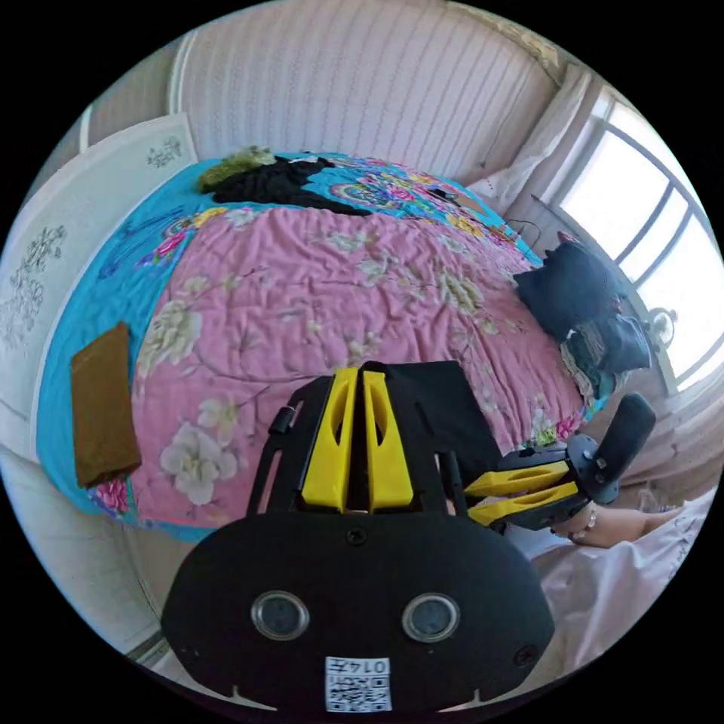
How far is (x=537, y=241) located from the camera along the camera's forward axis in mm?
1123

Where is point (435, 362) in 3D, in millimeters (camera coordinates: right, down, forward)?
(154, -17, 452)

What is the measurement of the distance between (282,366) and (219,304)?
0.798ft

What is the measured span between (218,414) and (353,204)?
2.931ft

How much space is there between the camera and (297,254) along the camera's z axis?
1.682ft

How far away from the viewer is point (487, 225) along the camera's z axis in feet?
3.198

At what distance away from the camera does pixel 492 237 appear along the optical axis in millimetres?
902

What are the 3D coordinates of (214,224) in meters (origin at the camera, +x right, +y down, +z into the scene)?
(-0.529, -0.510, 0.523)

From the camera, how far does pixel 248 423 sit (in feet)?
1.073

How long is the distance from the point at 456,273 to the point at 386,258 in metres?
0.246

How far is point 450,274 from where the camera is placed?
0.621m

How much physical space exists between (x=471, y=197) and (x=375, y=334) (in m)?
1.659

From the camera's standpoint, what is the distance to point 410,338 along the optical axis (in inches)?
18.69

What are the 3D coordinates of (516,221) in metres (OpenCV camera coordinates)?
(1.230, -1.211, 1.204)

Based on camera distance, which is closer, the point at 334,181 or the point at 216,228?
the point at 216,228

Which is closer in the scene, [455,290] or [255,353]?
[255,353]

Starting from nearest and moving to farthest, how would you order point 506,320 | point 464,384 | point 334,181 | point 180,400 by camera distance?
point 180,400 < point 464,384 < point 506,320 < point 334,181

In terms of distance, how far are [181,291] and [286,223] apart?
0.384 metres

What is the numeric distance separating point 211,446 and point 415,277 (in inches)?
25.40

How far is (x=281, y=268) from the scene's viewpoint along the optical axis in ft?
1.578

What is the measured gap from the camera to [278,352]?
39.1 centimetres

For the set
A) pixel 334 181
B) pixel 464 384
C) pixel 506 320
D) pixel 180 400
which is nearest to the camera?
pixel 180 400
